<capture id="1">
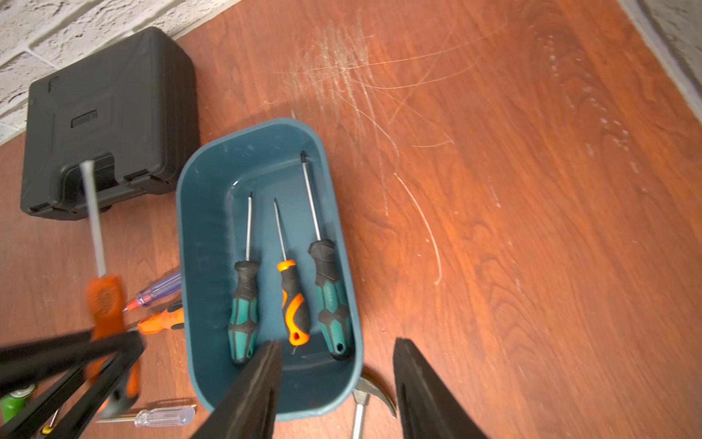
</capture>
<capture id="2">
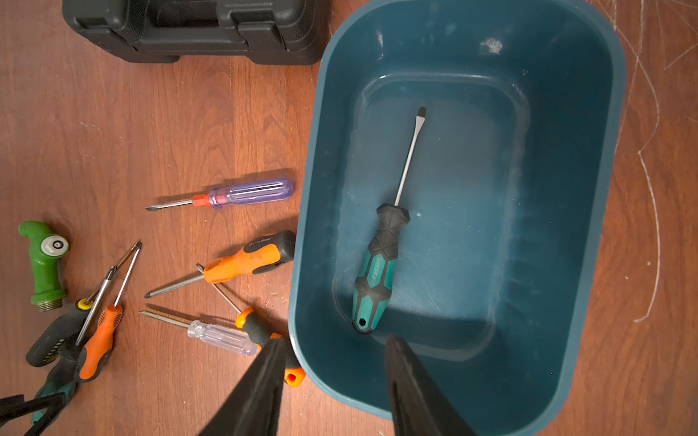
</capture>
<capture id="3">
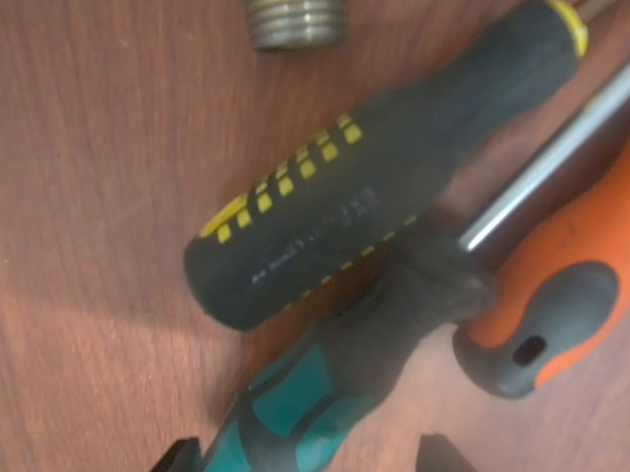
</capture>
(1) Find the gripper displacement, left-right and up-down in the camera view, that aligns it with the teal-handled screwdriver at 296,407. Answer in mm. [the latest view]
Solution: You'd go 5mm to the left and 8mm up.
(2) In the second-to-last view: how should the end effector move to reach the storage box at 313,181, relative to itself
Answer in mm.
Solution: You'd move 19mm to the left, 33mm up and 95mm forward.
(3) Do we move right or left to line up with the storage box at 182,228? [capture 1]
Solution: I'm going with left.
